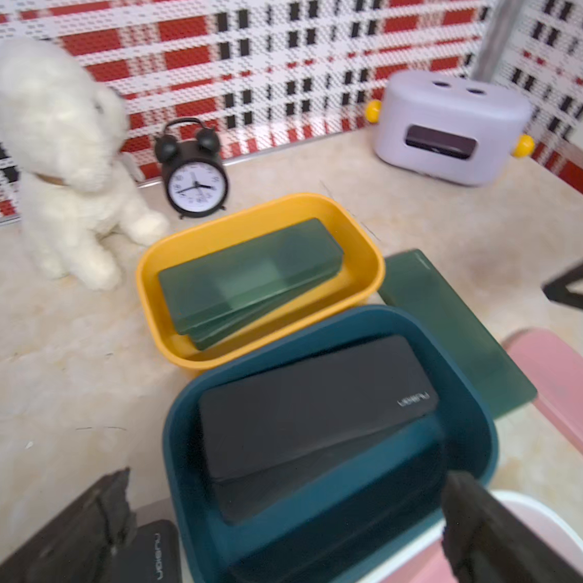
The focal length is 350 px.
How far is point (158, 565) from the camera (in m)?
0.247
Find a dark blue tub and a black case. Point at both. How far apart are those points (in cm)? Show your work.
Dark blue tub: at (285, 560), depth ~ 26.7 cm
Black case: at (288, 412), depth ~ 28.0 cm
Difference in the image plane ~ 10.3 cm
Depth difference = 28.0 - 26.7 = 1.3 cm
Distance = sqrt(difference in the image plane**2 + depth difference**2) = sqrt(10.3**2 + 1.3**2) = 10.4 cm
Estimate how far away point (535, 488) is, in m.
0.303
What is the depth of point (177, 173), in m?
0.447
